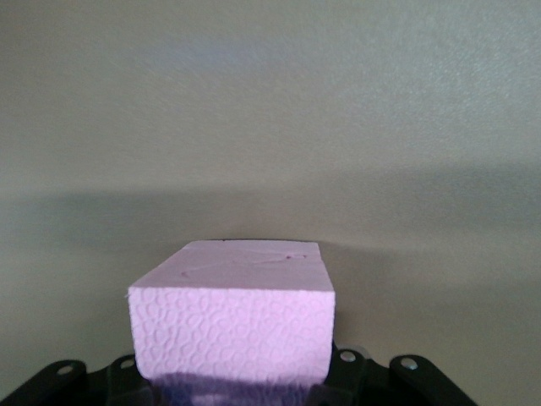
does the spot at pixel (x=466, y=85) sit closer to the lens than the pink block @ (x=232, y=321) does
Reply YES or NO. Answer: NO
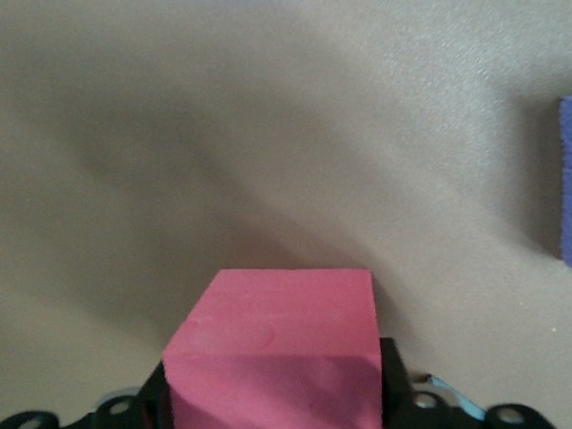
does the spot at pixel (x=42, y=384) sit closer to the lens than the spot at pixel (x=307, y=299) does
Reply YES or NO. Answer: NO
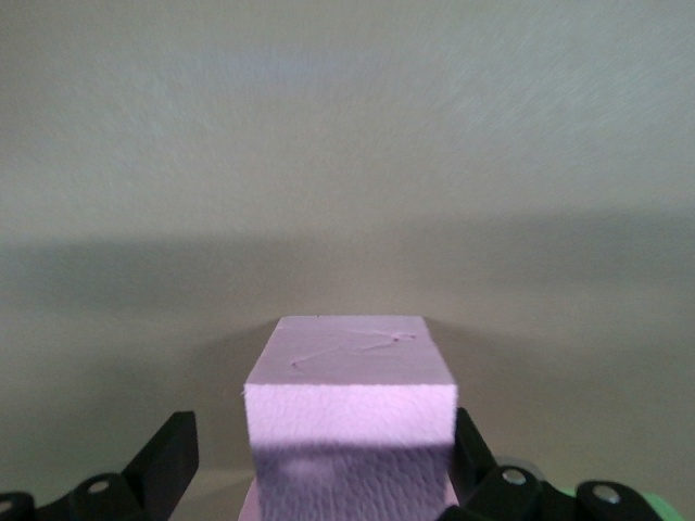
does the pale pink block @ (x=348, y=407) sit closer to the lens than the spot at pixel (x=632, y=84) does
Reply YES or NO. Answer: YES
